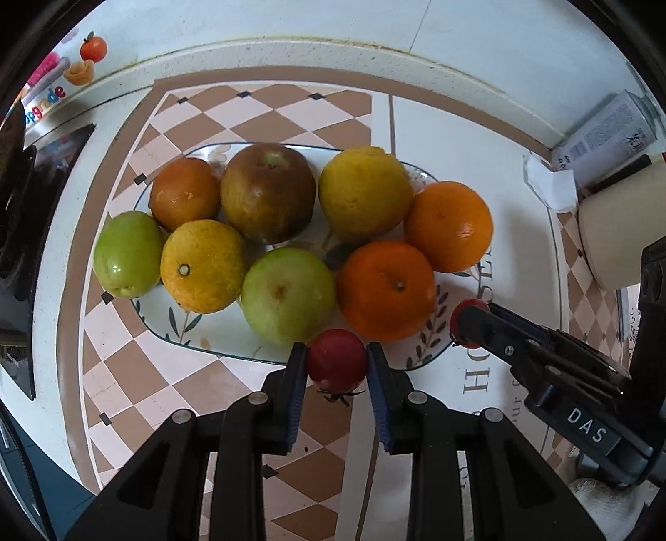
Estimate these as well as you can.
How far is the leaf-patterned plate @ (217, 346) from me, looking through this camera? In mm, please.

About 150 millimetres

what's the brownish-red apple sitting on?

the white patterned plate

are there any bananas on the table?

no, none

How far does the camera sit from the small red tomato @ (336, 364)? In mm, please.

About 111 millimetres

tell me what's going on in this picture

a black gripper reaches over a round table with a checkered tan and white pattern, with a small round red item between its fingers. in front of it is a pale dish full of round produce in green, yellow, orange and brown. a second black gripper arm shows on the right, near a carton and a crumpled white tissue-like piece.

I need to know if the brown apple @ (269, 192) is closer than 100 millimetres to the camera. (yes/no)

No

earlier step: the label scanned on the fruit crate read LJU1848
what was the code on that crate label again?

the crate label read LJU1848.

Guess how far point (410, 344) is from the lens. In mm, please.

About 172 millimetres

